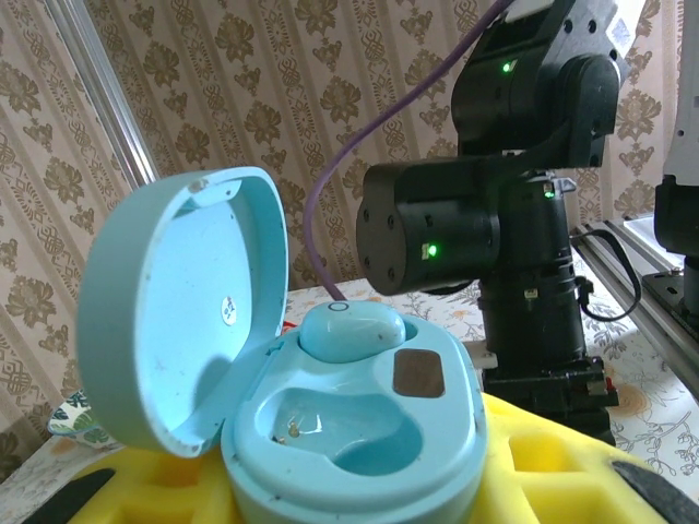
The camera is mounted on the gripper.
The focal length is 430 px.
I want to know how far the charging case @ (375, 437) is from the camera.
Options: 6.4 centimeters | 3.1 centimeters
6.4 centimeters
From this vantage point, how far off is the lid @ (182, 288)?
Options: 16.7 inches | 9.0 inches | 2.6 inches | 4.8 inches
2.6 inches
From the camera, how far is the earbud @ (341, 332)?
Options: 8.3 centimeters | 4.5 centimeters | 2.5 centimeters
8.3 centimeters
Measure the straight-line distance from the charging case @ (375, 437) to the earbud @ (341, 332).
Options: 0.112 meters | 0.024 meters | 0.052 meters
0.024 meters
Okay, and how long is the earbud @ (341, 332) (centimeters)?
2.1 centimeters
